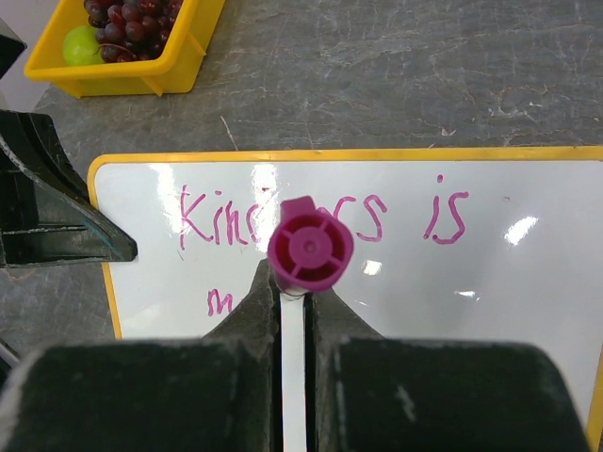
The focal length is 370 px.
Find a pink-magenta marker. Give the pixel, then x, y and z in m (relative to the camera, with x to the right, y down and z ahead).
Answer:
(310,249), at (0.002, 0.004, 0.068)

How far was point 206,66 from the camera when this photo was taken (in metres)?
0.455

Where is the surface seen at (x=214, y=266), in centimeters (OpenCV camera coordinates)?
(-5.2, 2.5, 22.6)

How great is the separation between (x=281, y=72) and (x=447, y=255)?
0.315 metres

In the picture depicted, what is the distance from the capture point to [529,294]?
16.4 cm

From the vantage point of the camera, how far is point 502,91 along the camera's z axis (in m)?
0.319

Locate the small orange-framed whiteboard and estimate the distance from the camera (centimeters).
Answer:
[528, 283], 16.3 centimeters

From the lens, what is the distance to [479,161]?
0.161 m

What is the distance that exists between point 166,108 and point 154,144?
51 millimetres

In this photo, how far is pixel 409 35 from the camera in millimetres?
372

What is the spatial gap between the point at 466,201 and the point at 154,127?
1.301 ft

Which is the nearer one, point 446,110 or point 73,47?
point 446,110

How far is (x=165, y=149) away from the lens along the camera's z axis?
0.429 meters

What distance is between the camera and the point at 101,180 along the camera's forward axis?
0.240 m

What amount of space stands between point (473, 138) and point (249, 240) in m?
0.220

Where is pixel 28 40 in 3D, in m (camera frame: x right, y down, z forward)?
(-0.425, -0.293, 0.572)

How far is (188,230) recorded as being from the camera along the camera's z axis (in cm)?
22.5

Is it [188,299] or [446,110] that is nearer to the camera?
[188,299]

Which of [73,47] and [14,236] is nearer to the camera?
[14,236]
